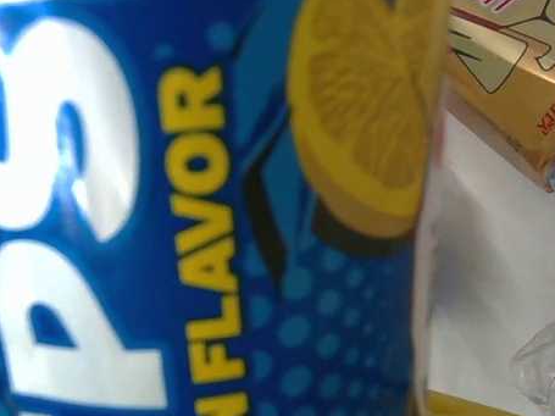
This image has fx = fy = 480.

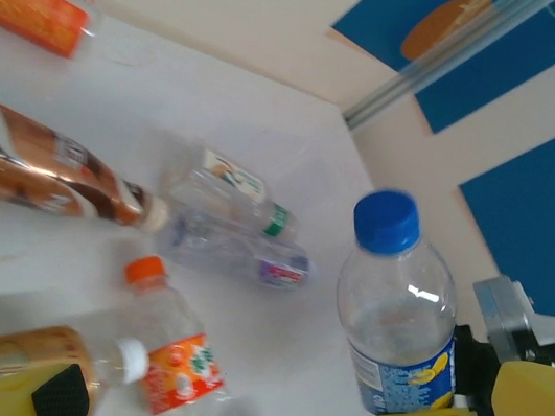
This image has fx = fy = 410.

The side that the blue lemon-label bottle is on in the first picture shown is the left.
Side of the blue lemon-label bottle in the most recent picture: right.
